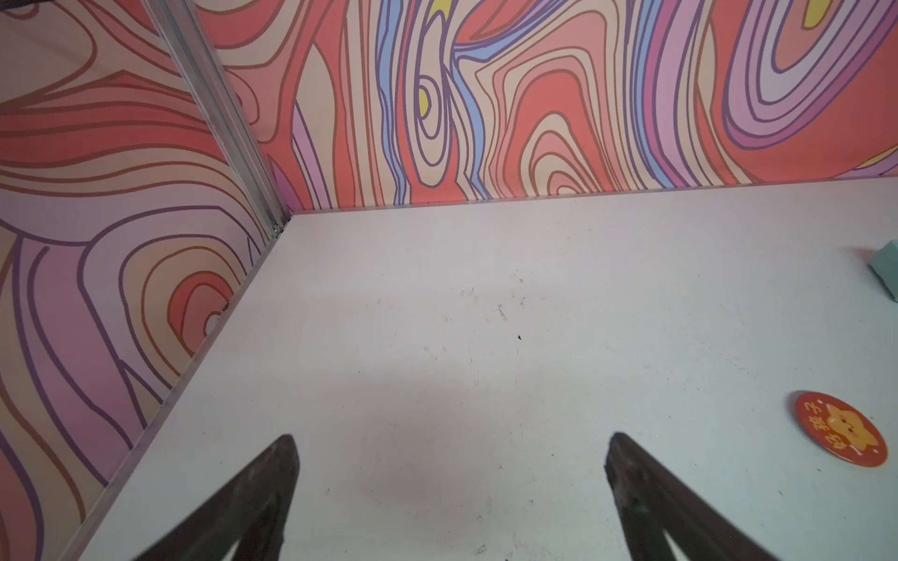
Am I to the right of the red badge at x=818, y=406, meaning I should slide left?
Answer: Nope
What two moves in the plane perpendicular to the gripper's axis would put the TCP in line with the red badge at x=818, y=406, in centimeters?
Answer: Right: 28.0 cm and down: 10.1 cm
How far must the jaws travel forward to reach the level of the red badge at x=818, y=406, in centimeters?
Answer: 10.6 cm
